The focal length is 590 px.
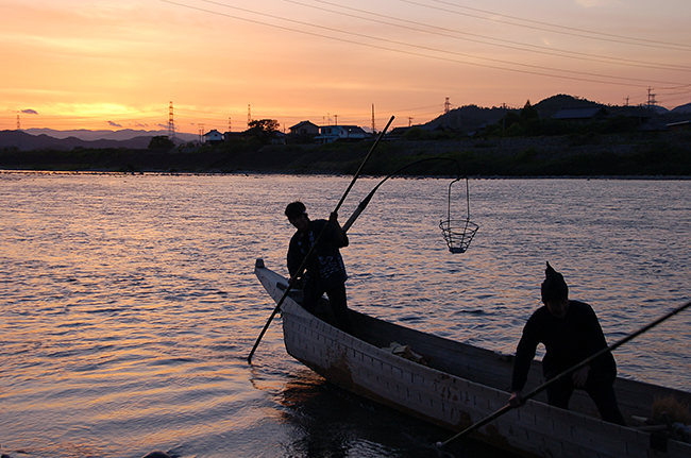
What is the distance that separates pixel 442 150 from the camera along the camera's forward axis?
6900 centimetres

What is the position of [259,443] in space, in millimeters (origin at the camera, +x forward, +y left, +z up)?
(5801, 836, -2099)

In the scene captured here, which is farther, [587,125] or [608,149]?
[587,125]

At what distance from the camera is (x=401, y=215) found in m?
28.8

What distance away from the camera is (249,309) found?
10773mm

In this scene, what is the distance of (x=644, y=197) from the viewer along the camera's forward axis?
36.1 meters

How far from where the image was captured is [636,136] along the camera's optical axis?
61.1 metres

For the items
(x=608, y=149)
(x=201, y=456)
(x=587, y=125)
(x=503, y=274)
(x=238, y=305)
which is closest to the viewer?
(x=201, y=456)

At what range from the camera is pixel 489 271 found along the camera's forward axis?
14.6m

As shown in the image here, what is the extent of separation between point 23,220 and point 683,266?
23756mm

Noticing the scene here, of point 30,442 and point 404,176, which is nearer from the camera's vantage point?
point 30,442

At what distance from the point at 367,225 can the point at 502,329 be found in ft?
48.9

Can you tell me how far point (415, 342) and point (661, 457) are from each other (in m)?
3.38

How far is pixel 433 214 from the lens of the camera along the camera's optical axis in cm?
2888

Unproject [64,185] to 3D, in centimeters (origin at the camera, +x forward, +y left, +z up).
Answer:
(5406, 2561, 397)

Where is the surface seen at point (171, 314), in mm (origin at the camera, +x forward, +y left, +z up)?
(10312, 3020, -1478)

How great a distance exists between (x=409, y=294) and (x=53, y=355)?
21.7 ft

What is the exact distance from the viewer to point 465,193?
149ft

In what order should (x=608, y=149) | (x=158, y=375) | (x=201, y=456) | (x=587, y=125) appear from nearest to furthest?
1. (x=201, y=456)
2. (x=158, y=375)
3. (x=608, y=149)
4. (x=587, y=125)

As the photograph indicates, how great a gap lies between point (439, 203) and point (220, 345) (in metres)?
28.1

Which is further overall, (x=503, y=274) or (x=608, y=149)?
(x=608, y=149)

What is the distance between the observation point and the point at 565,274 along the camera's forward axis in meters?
13.9

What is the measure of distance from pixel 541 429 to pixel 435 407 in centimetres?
108
